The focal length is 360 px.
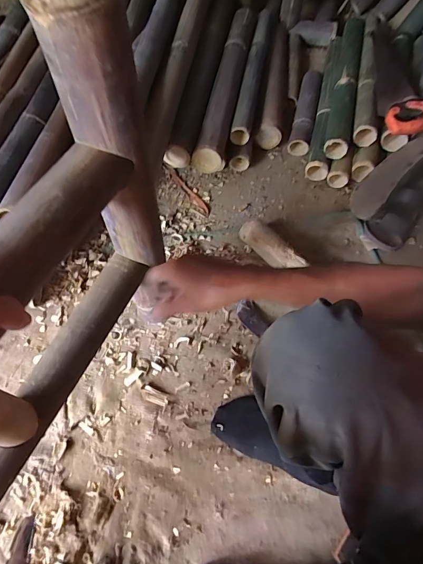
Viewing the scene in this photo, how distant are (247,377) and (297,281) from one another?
33.1cm

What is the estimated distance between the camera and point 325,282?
0.450 m

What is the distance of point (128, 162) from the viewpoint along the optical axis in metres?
0.402

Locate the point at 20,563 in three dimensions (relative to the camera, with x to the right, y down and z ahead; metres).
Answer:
(-0.297, 0.439, 0.568)

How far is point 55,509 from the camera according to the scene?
1.992 ft

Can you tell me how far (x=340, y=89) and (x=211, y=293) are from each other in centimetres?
86.3

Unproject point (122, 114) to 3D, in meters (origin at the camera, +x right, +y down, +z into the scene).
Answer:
(-0.089, -0.166, 0.356)

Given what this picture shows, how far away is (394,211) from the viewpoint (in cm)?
86.2

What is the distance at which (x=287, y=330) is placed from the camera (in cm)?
30.2

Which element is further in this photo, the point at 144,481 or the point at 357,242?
the point at 357,242

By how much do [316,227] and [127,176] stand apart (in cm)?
61.8

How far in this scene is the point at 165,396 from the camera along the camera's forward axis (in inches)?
27.91

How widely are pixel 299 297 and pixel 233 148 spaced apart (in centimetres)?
64.0

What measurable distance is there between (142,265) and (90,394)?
306 mm

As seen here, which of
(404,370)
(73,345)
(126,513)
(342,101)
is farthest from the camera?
(342,101)

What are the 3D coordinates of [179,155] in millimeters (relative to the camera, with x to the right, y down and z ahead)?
(-80, -317, 901)

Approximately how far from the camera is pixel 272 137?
1011 millimetres

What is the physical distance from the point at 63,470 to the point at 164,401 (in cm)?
20.9

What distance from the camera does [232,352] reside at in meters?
0.749

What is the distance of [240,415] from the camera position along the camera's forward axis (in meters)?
0.677

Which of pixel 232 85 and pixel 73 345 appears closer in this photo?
pixel 73 345

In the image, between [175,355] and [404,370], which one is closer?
[404,370]

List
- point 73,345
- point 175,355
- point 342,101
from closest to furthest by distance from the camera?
point 73,345 → point 175,355 → point 342,101
